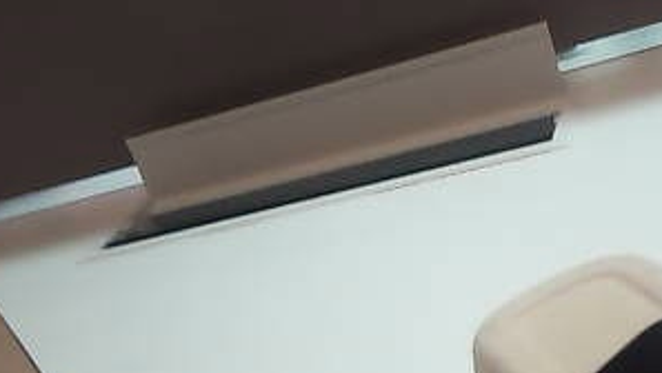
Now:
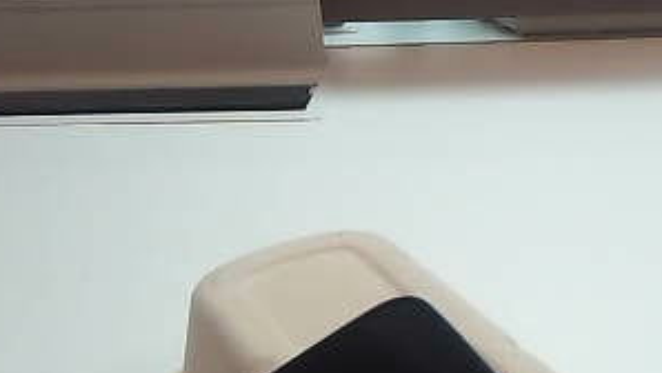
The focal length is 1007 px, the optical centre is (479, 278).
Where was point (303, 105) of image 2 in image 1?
[548, 135]
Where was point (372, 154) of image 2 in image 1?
[622, 170]
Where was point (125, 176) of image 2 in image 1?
[400, 237]
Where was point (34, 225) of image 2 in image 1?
[331, 297]
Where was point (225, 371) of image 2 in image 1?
out of view
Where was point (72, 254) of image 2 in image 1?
[366, 318]
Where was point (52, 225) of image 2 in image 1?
[346, 295]
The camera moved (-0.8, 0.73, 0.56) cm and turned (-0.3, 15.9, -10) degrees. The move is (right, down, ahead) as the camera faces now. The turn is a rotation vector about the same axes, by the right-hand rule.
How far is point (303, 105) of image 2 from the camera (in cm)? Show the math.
In image 1: (548, 135)
Lens distortion: small
Without the rotation = (548, 135) rotated by (0.3, -15.9, 10) degrees = (292, 117)
Parallax in y = 117 - 105 = 12 px
Pixels from centre = 117 - 278 = -161 px
Depth = (focal length × move down - pixels from centre × move ahead) / parallax = (1007 × 0.73 - (-161) × 0.56) / 12 = (735.11 - (-90.16)) / 12 = 825.27 / 12 = 68.8 cm
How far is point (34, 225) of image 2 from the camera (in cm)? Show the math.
In image 1: (331, 297)
Lens distortion: small
Without the rotation = (331, 297) rotated by (0.3, -15.9, 10) degrees = (26, 239)
Parallax in y = 239 - 225 = 14 px
Pixels from centre = 239 - 278 = -39 px
Depth = (focal length × move down - pixels from centre × move ahead) / parallax = (1007 × 0.73 - (-39) × 0.56) / 14 = (735.11 - (-21.84)) / 14 = 756.95 / 14 = 54.1 cm
